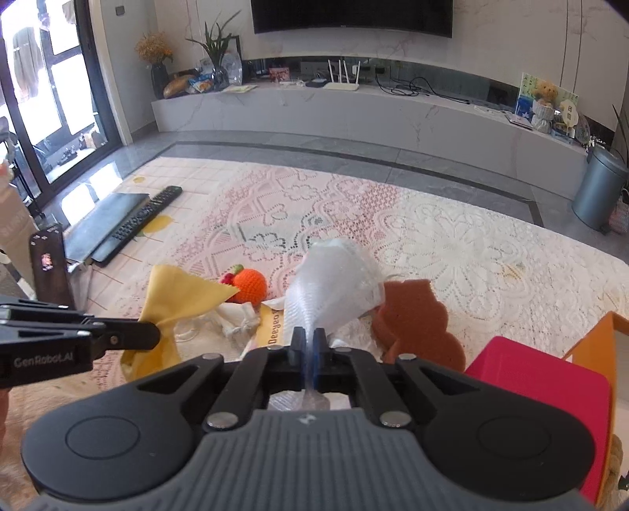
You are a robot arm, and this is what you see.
Query: Estimate depth: the spot at (x=439, y=199). Tell me briefly.
Result: Its depth is about 0.459 m.
Query: delta depth the spot at (x=256, y=221) vs the spot at (x=237, y=352)? Tell me briefly.
Result: It's 0.157 m farther away.
Query: need distance the spot at (x=256, y=221) to the spot at (x=106, y=336)
Tell me briefly.
Result: Roughly 0.335 m in a straight line.
Query: In this picture, how far from the camera is the spot at (x=381, y=406)? Tell me briefly.
Result: Maybe 0.061 m.
Query: Can you tell me whether the spot at (x=363, y=153) or the spot at (x=106, y=336) is closer to the camera? Tell me briefly.
Result: The spot at (x=106, y=336), it seems.
Query: What is the distance between the camera and the spot at (x=207, y=61)? Tell me briefly.
Result: Close to 1.694 m.
